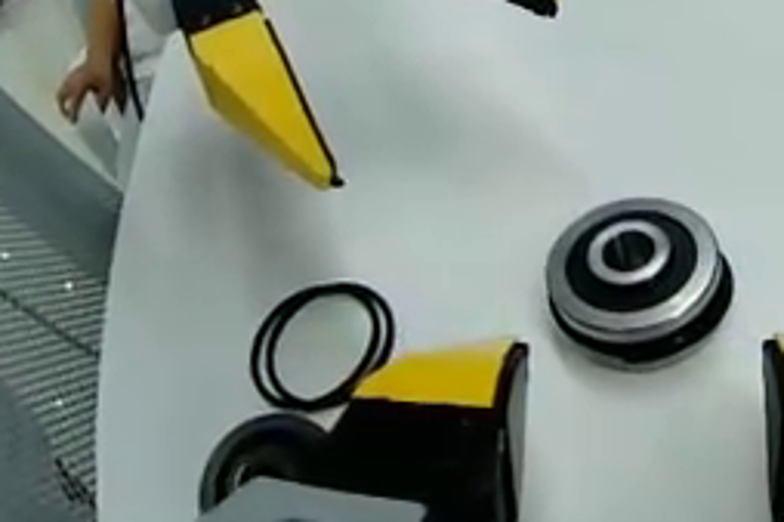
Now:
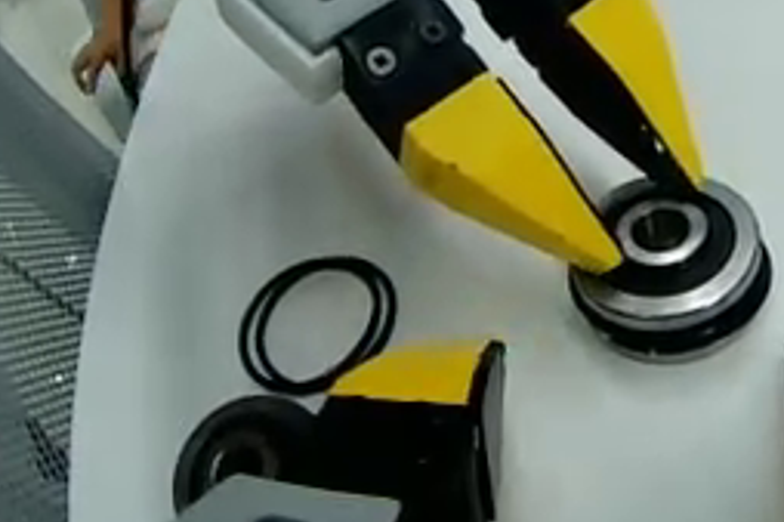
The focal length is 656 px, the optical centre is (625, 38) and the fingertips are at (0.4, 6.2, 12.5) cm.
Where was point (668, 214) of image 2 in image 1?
[635, 235]
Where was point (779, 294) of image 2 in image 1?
[744, 308]
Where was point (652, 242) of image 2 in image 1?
[621, 262]
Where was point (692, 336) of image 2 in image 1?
[661, 346]
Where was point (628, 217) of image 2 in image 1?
[598, 240]
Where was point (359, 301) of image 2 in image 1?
[359, 323]
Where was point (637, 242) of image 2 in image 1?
[607, 263]
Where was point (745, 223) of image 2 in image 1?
[705, 241]
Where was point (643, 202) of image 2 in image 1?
[612, 225]
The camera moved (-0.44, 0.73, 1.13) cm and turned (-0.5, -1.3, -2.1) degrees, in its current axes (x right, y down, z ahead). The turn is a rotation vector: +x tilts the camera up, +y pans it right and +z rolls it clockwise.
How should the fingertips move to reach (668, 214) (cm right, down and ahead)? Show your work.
In image 1: (635, 235)
Lens distortion: too large to triangulate
Estimated depth ~ 13.7 cm
Right of the camera = (x - centre x) * depth / focal length = (668 - 625) * 13.7 / 656 = 0.9 cm
Down from the camera = (y - centre y) * depth / focal length = (214 - 38) * 13.7 / 656 = 3.7 cm
Offset = (right, down, depth) - fingertips = (0.9, 3.7, 13.7) - (0.4, 6.2, 12.5) = (0.5, -2.5, 1.2) cm
Between the fingers? no
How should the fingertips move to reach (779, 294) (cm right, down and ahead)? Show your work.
In image 1: (744, 308)
Lens distortion: too large to triangulate
Estimated depth ~ 13.5 cm
Right of the camera ~ 3.4 cm
Down from the camera ~ 5.7 cm
Offset = (right, down, depth) - fingertips = (3.4, 5.7, 13.5) - (0.4, 6.2, 12.5) = (3.0, -0.5, 1.0) cm
Between the fingers? maybe
